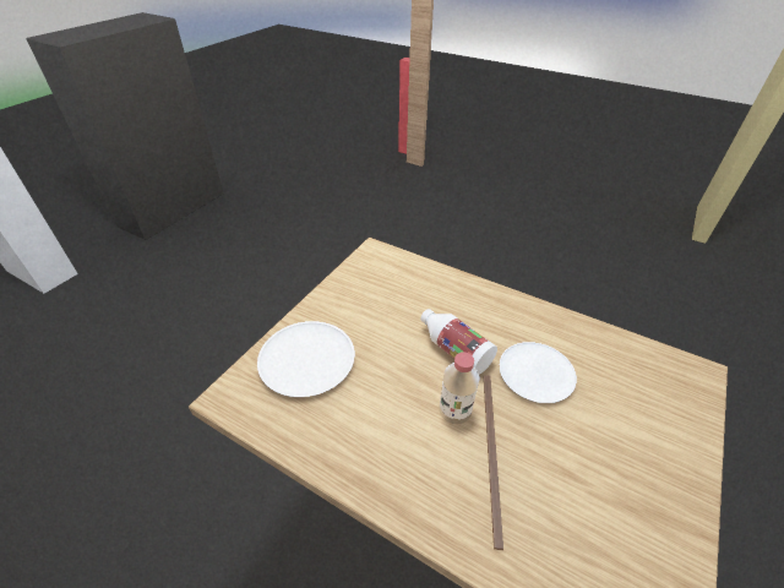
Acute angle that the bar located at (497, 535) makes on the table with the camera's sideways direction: 84 deg
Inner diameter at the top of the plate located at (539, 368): 0.14 m
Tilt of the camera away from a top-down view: 47 deg
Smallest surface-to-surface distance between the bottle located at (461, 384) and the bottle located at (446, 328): 0.04 m
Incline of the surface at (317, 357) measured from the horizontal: 0 deg
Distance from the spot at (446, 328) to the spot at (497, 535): 0.35 m
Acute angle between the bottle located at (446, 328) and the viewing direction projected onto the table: 42 deg
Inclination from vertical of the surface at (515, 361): 88 deg
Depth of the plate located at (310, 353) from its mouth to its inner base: 0.01 m
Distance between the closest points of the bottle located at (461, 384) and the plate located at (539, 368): 0.08 m
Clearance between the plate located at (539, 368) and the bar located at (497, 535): 0.02 m
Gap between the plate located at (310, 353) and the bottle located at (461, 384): 0.17 m
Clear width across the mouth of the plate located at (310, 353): 0.17 m
